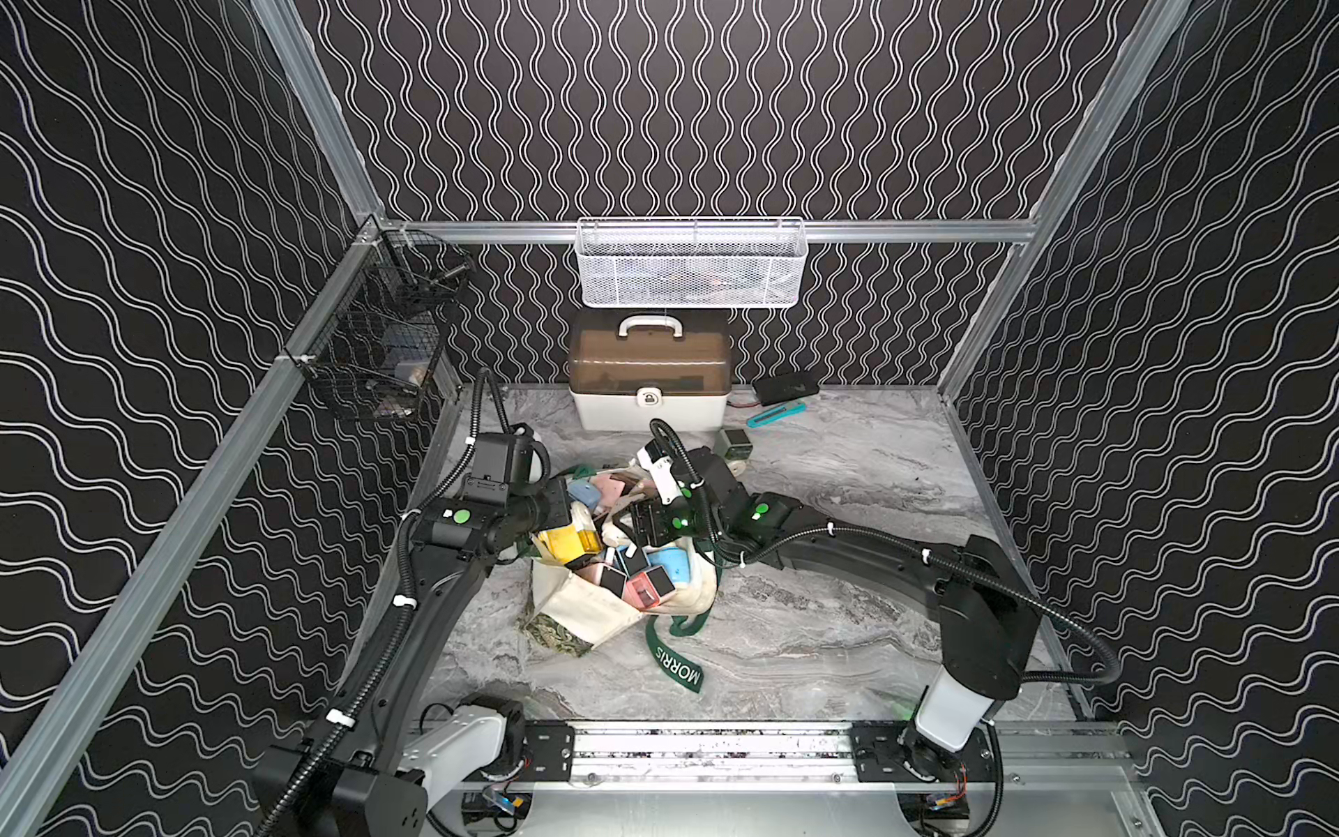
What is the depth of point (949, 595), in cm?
45.8
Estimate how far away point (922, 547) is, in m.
0.51
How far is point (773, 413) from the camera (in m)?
1.17
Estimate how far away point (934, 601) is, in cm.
46.6
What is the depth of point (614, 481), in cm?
92.2
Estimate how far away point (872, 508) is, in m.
1.03
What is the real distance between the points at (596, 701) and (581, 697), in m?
0.03
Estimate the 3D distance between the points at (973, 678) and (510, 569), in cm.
73.7
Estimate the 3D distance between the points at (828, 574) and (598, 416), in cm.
66.1
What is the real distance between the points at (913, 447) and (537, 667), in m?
0.86
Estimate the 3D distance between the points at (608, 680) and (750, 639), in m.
0.24
